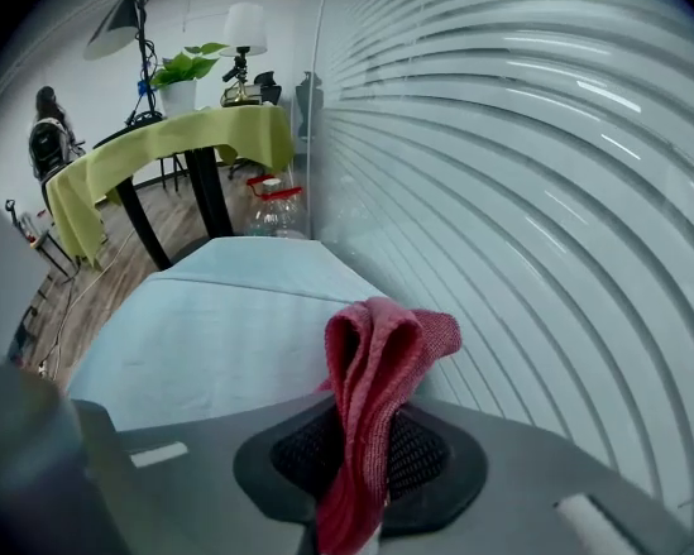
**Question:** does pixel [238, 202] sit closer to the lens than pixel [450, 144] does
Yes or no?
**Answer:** No.

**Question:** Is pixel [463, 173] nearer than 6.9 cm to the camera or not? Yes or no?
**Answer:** No.

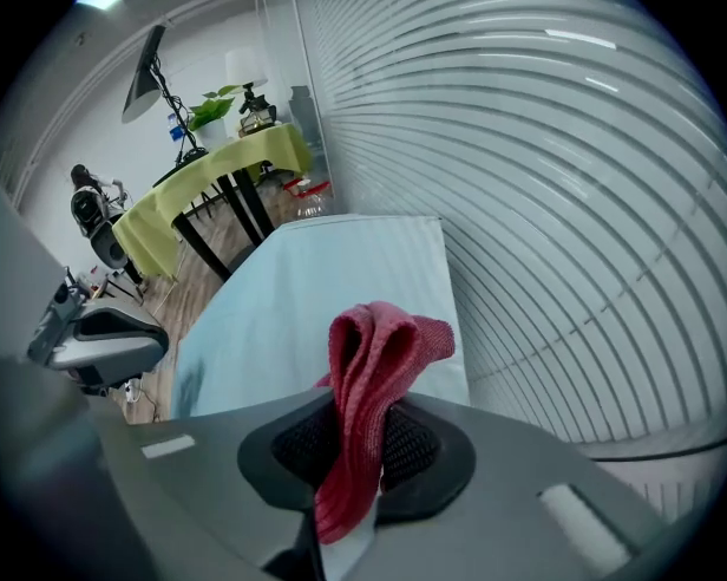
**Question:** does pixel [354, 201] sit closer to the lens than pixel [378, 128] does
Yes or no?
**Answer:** No.

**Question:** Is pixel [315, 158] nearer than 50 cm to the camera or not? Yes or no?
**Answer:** No.

